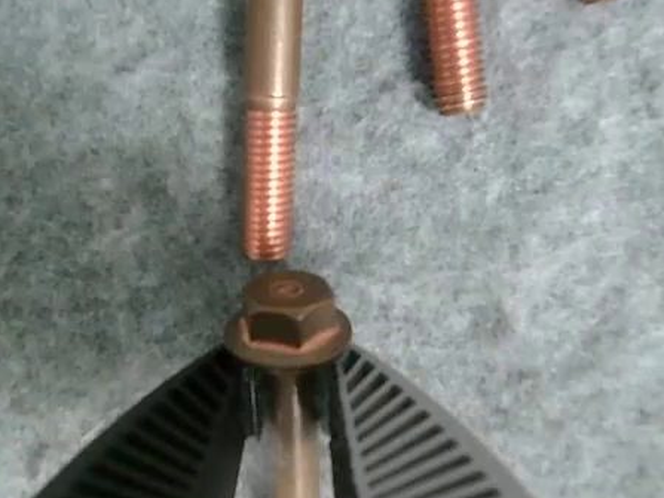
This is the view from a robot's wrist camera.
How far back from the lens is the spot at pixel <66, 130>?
About 12.5 cm.
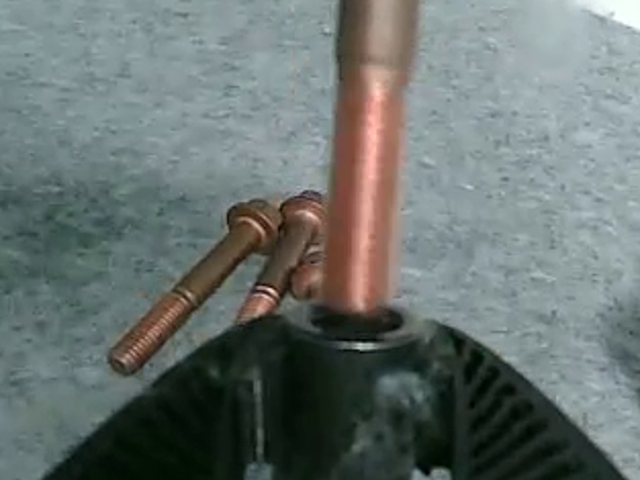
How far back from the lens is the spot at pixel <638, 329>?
About 29.9 cm.
